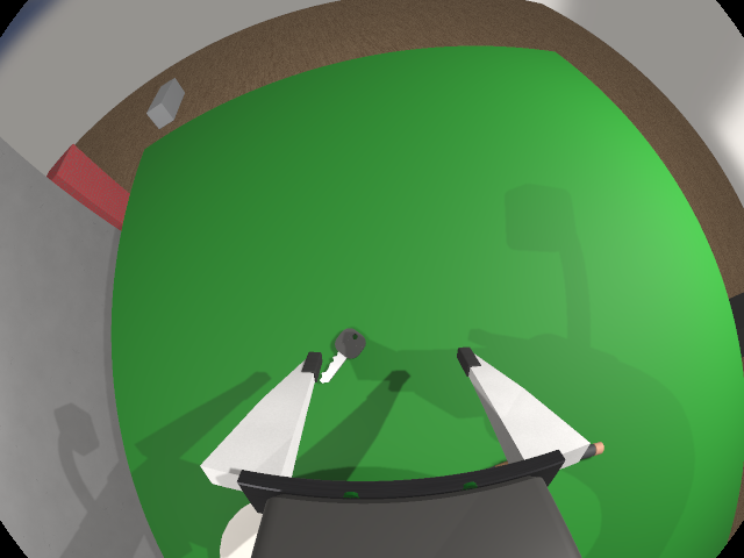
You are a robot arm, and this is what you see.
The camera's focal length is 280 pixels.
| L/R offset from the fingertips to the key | 0.03 metres to the left |
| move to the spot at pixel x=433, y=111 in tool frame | 0.06 metres to the right, 0.19 metres up, 0.17 metres forward |
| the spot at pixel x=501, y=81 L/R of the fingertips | right |
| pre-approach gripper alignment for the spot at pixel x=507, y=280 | 0.09 metres to the right, 0.03 metres up |
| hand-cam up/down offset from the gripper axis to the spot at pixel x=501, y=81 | 0.27 metres up |
